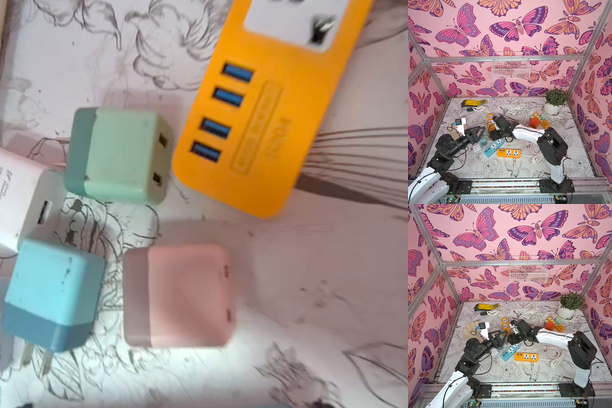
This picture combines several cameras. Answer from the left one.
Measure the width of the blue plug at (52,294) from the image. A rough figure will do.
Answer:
I'd say 5 cm.
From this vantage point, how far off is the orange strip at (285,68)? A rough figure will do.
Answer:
Looks like 13 cm.
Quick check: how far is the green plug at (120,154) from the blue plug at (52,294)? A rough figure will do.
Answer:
approx 7 cm
